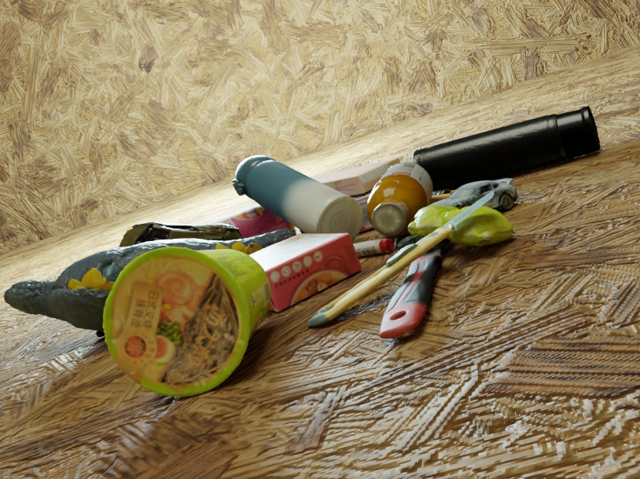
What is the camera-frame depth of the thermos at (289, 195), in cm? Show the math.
Edges: (235, 169), (359, 231)
Physical span parallel to the image plane ≈ 17.3 cm
Apparent span = √((359 - 235)² + (231 - 169)²) = 139 px
Focal length ≈ 720 px
Distance = focal length × physical span / apparent span = 720 × 17.3 / 139 = 89.6 cm
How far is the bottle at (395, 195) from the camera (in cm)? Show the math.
Edges: (421, 166), (375, 229)
Physical span parallel to the image plane ≈ 9.2 cm
Apparent span = √((421 - 375)² + (229 - 166)²) = 78 px
Distance = focal length × physical span / apparent span = 720 × 9.2 / 78 = 84.9 cm
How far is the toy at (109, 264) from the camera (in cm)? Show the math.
Edges: (54, 318), (289, 229)
Physical span parallel to the image plane ≈ 28.3 cm
Apparent span = √((289 - 54)² + (318 - 229)²) = 251 px
Distance = focal length × physical span / apparent span = 720 × 28.3 / 251 = 81.2 cm
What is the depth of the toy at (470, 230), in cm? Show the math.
Edges: (408, 224), (513, 229)
Physical span parallel to the image plane ≈ 9.9 cm
Apparent span = √((513 - 408)² + (229 - 224)²) = 105 px
Distance = focal length × physical span / apparent span = 720 × 9.9 / 105 = 67.9 cm
